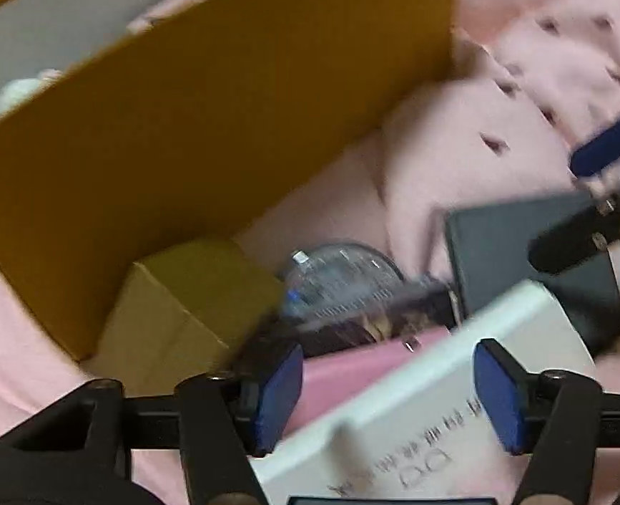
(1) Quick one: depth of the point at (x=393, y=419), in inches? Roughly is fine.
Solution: Its depth is about 7in.
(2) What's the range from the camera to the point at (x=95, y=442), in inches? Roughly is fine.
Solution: It's about 3in away.
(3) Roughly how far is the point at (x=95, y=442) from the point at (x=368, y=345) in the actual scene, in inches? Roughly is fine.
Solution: 6in or so.
